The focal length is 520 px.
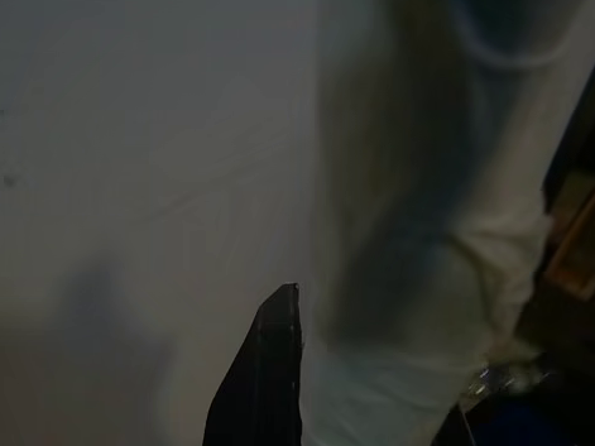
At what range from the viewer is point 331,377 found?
0.06 metres

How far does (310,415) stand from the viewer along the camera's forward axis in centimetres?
6.1

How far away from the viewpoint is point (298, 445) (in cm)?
6.5

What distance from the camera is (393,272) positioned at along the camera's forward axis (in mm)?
54

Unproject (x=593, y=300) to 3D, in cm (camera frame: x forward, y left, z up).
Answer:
(100.2, -57.8, -15.1)

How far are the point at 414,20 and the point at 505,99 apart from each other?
0.01m

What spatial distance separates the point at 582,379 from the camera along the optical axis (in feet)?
2.92

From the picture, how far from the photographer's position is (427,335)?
0.06 metres

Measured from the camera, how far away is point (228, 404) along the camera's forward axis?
0.07 m

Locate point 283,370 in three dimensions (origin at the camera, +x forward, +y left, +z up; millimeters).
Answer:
(74, 2, -22)

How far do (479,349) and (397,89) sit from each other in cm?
3.0

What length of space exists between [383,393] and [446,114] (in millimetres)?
30

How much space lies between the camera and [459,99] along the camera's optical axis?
0.05 meters

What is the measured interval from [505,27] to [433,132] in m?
0.01

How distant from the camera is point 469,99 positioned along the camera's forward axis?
0.05 meters

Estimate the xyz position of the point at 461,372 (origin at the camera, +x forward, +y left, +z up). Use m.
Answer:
(0.057, -0.018, -0.017)
